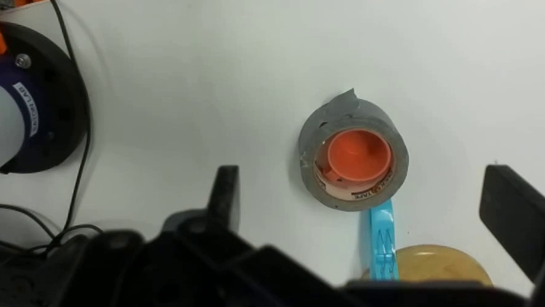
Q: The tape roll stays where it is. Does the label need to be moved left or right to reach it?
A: right
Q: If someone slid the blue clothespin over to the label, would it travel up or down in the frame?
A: up
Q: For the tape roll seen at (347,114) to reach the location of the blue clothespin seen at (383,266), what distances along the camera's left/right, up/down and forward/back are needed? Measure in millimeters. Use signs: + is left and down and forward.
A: (-47, 157, 57)
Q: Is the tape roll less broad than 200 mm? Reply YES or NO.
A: YES
